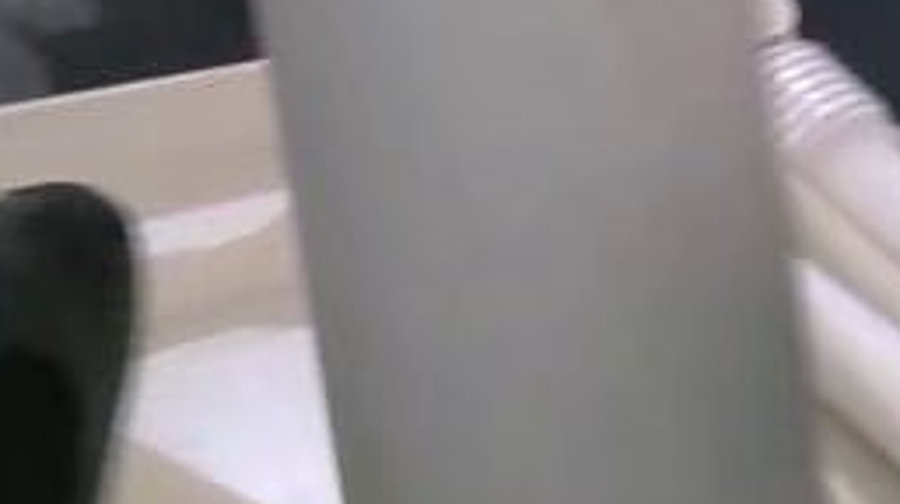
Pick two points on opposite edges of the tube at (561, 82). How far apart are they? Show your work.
True size ≈ 3.3 cm
Edges: (281, 128), (751, 51)
Size in the image = √((751 - 281)² + (128 - 51)²) = 476 px
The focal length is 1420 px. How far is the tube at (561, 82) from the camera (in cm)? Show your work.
Depth = focal length × true size / size in the image = 1420 × 3.3 / 476 = 9.8 cm
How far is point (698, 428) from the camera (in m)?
0.090
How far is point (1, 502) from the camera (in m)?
0.077
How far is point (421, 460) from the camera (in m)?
0.093
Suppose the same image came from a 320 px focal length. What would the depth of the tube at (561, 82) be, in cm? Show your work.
Depth = focal length × true size / size in the image = 320 × 3.3 / 476 = 2.2 cm
